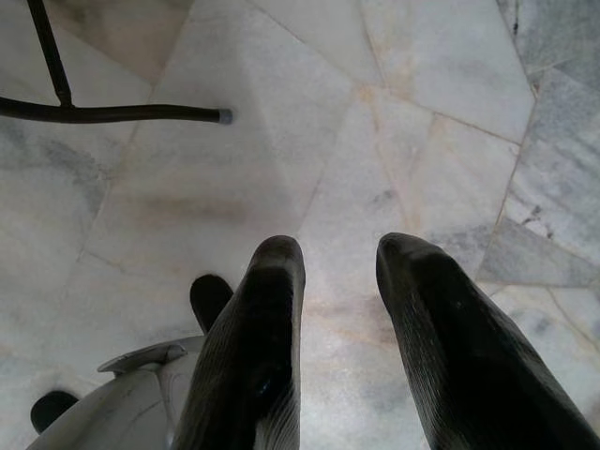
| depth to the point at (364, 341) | 66 cm |
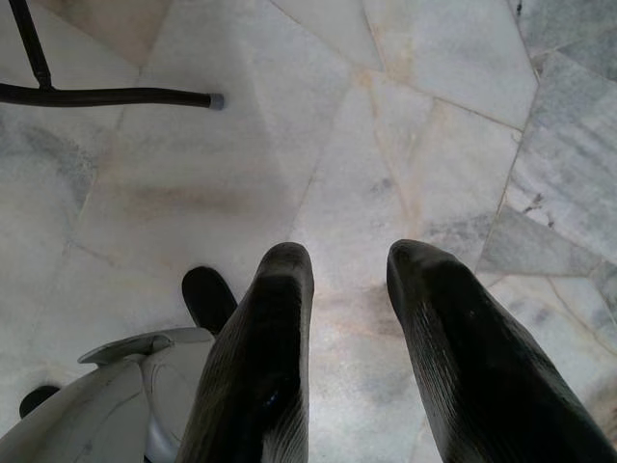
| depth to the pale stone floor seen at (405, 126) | 69 cm |
